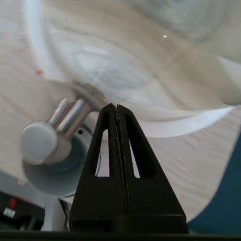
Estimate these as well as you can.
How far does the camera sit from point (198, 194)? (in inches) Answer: Approximately 16.8 in.
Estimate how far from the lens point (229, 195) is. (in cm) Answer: The camera is 77.9 cm from point (229, 195).
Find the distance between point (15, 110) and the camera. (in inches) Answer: Somewhere near 14.4 in.
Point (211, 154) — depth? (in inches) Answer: Approximately 17.4 in.
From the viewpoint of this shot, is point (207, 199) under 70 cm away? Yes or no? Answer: Yes.
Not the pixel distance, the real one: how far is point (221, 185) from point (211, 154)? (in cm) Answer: About 40.4 cm, straight-line.
